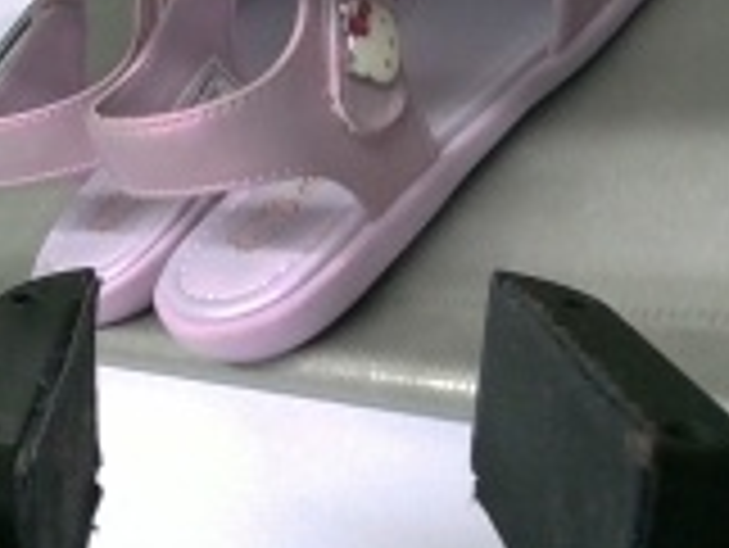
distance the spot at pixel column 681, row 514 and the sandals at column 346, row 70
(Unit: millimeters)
125 mm
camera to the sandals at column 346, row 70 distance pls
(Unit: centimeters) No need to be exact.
18 cm
